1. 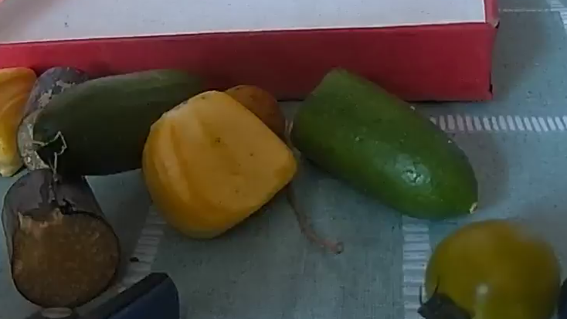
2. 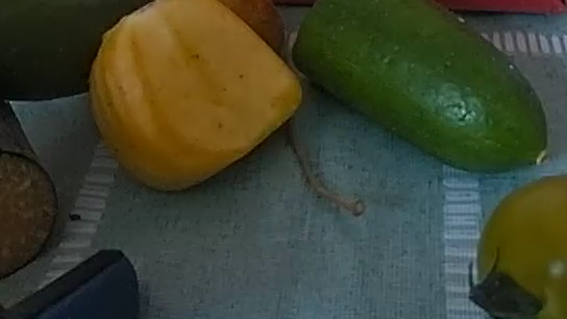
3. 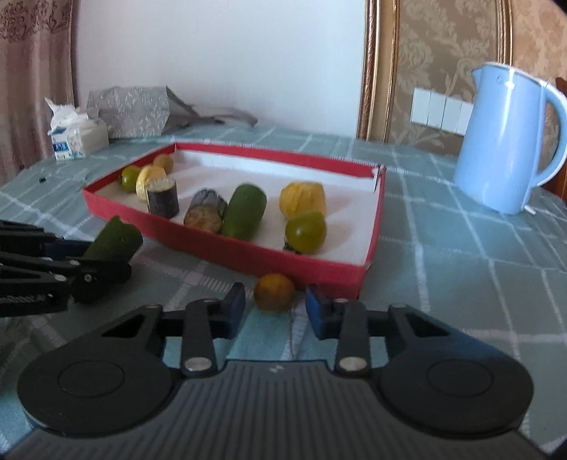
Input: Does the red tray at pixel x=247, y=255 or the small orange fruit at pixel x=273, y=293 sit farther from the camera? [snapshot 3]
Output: The red tray
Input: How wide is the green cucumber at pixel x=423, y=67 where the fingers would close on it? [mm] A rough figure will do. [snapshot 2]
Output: 31 mm
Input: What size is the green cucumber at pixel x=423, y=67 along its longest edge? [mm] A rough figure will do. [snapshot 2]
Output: 66 mm
